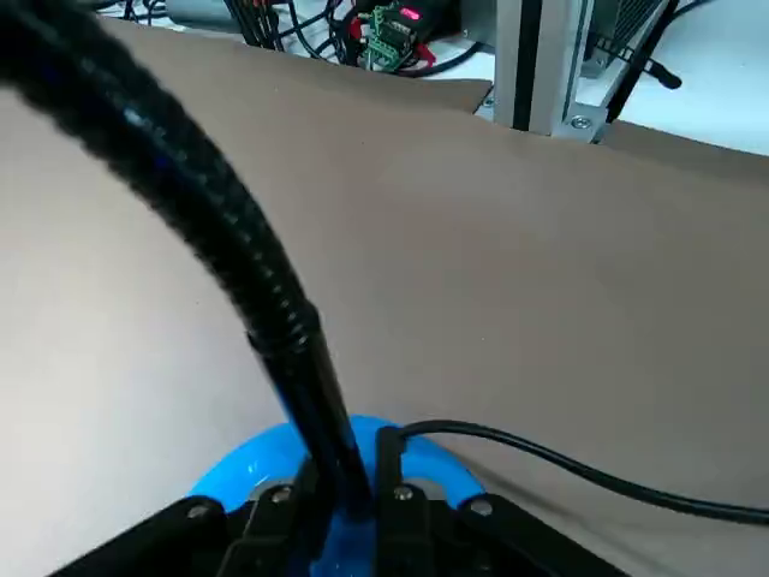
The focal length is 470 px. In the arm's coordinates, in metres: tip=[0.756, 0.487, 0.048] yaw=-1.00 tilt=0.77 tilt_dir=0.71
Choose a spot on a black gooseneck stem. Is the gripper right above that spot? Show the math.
Black gooseneck stem: pixel (233, 260)
Going straight down, the gripper lands at: (370, 469)
Gap right in the image ≈ 0.007 m (measured in the arm's xy plane; from this camera angle, the point appears left of the landing spot)
Gap up in the image ≈ -0.014 m (measured in the arm's xy plane; from this camera angle, the point appears above the landing spot)
Image right, in the arm's axes = (cos(yaw), sin(yaw)) = (cos(-1.00), sin(-1.00)) = (0.540, -0.841)
Image up, in the arm's axes = (-sin(yaw), cos(yaw)) = (0.841, 0.540)
Move = gap right × image right + gap up × image up = 0.007 × (0.540, -0.841) + (-0.014) × (0.841, 0.540) = (-0.008, -0.013) m
New position = tip + move = (0.756, 0.487) + (-0.008, -0.013) = (0.748, 0.474) m
Distance to move = √((-0.008)² + (-0.013)²) = 0.015 m
Lined up (within 0.02 m)? 0.015 < 0.02, so yes
